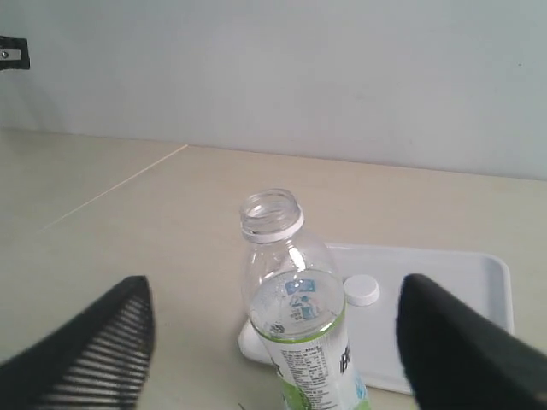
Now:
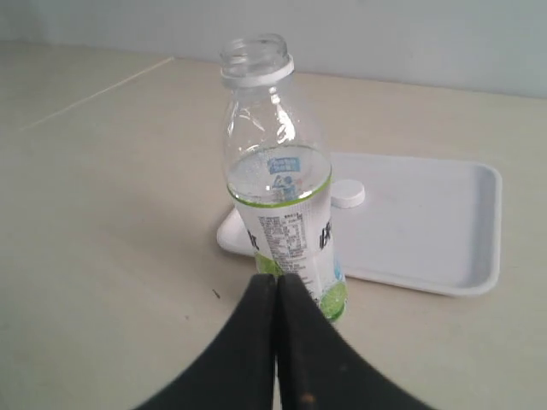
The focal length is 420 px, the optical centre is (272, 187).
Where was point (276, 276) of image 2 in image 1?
[301, 402]
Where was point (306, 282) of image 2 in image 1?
[330, 406]
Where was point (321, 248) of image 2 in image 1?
[342, 372]
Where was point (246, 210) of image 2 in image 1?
[268, 343]
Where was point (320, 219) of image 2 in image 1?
[338, 347]
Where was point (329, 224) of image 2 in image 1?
[347, 347]
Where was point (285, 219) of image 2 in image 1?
[306, 352]
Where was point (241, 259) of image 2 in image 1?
[263, 368]
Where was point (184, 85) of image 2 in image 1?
[198, 177]
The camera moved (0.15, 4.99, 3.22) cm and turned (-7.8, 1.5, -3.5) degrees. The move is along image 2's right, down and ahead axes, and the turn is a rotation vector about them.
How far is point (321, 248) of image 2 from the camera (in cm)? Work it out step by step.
Same point in image 1: (342, 372)
Lens distortion: small
Without the rotation = (342, 372) rotated by (7.8, -1.5, 3.5) degrees = (318, 310)
Shift in y = 310 - 248 = 62 px
Pixels from centre = 310 - 187 = 123 px
Depth = (focal length * move down - pixels from centre * move ahead) / shift = (420 * 4.99 - 123 * 3.22) / 62 = (2095.8 - 396.06) / 62 = 1699.74 / 62 = 27.4 cm
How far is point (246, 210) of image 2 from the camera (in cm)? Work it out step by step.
Same point in image 1: (268, 343)
Lens distortion: small
Without the rotation = (268, 343) rotated by (7.8, -1.5, 3.5) degrees = (250, 280)
Shift in y = 280 - 210 = 70 px
Pixels from centre = 280 - 187 = 93 px
Depth = (focal length * move down - pixels from centre * move ahead) / shift = (420 * 4.99 - 93 * 3.22) / 70 = (2095.8 - 299.46) / 70 = 1796.34 / 70 = 25.7 cm
